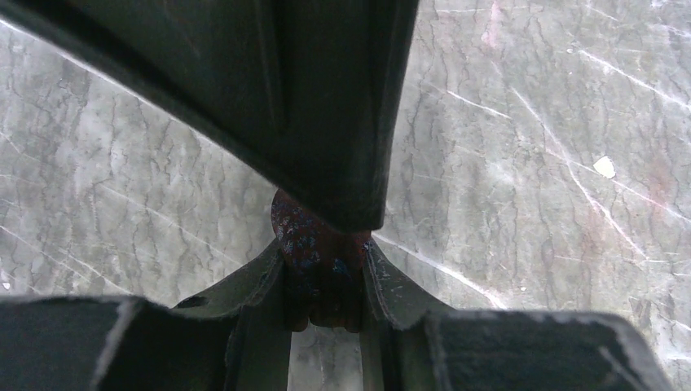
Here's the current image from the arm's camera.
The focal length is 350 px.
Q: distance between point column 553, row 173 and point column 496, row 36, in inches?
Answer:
Around 2.8 inches.
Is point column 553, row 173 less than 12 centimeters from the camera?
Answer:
No.
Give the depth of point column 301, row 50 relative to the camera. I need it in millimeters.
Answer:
Around 64 millimeters.
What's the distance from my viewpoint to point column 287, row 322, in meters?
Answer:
Around 0.102 meters.
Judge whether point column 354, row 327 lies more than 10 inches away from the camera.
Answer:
No.
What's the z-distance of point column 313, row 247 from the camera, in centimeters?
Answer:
Around 10.6 centimeters.
